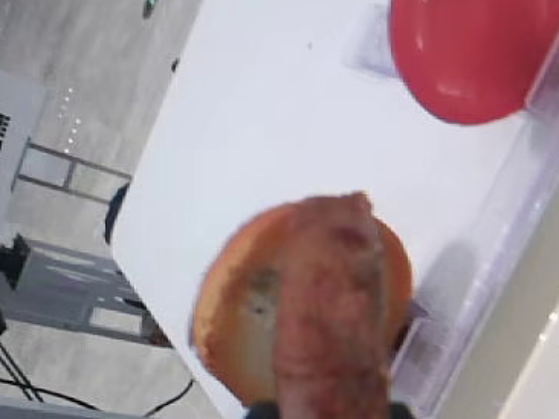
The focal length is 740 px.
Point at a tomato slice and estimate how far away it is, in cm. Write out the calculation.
Pixel: (475, 19)
Opposite edges: (391, 38), (555, 38)
Apparent size = 555 - 391 = 164 px
True size ≈ 6.4 cm
Depth = focal length × true size / apparent size = 740 × 6.4 / 164 = 28.9 cm
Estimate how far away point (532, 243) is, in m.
0.267
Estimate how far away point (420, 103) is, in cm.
27.8
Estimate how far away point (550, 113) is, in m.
0.296
